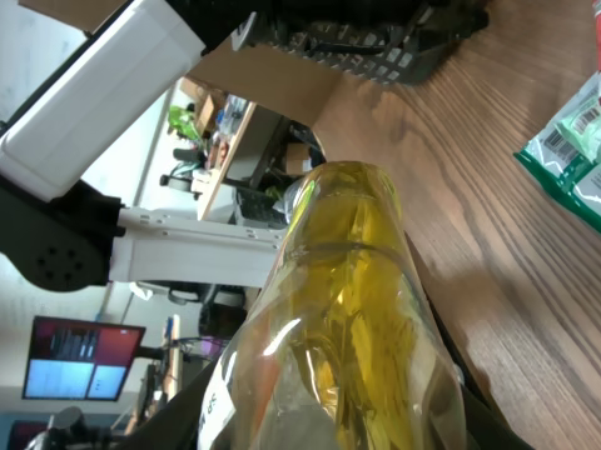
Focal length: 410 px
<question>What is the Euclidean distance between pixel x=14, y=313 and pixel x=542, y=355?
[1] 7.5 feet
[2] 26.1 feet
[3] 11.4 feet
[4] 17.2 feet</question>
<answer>[3] 11.4 feet</answer>
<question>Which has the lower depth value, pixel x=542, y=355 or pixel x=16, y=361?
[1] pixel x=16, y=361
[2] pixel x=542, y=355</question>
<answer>[2] pixel x=542, y=355</answer>
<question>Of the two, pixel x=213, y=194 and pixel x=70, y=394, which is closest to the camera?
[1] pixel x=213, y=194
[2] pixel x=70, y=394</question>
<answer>[2] pixel x=70, y=394</answer>
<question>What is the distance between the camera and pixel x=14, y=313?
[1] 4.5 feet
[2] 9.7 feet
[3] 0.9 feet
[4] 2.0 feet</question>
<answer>[2] 9.7 feet</answer>
